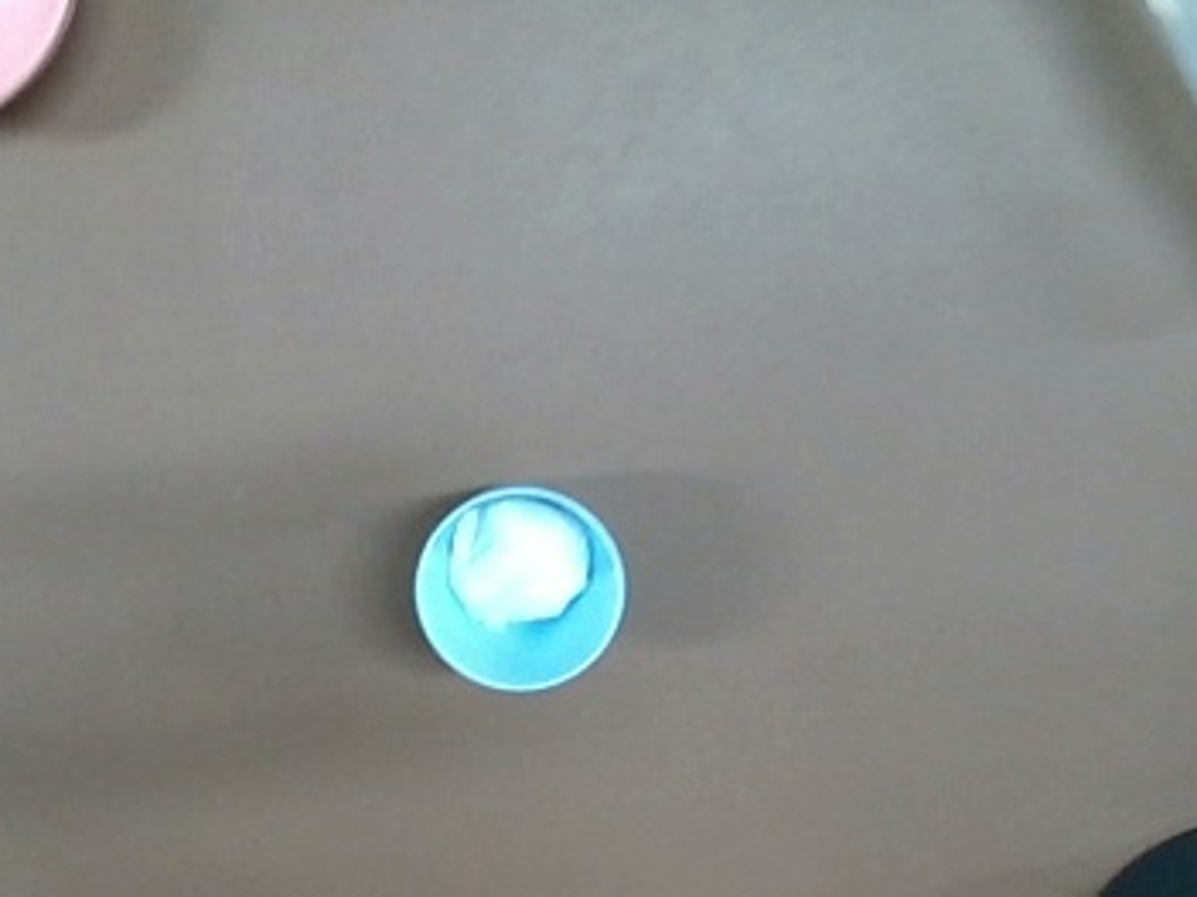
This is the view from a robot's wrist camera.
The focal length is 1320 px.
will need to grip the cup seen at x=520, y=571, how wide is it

around 8.4 centimetres

